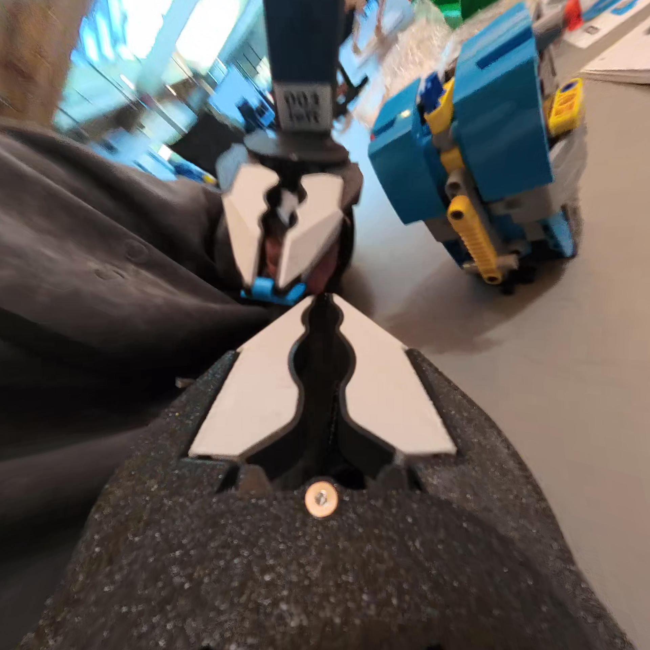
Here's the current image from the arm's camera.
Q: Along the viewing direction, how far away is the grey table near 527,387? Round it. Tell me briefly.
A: Measured from the camera, the grey table near 527,387 is 5 in away.
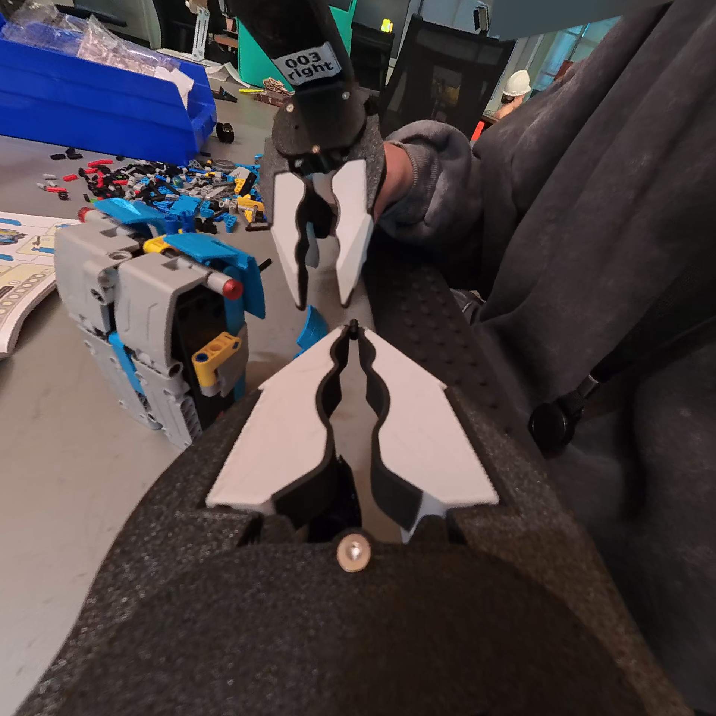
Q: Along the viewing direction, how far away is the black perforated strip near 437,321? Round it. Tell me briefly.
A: Measured from the camera, the black perforated strip near 437,321 is 11 in away.
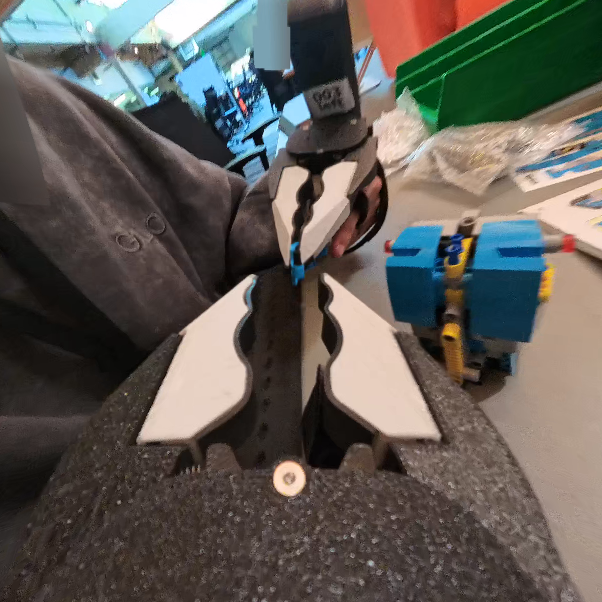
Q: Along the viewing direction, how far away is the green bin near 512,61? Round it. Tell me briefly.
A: Measured from the camera, the green bin near 512,61 is 14 in away.
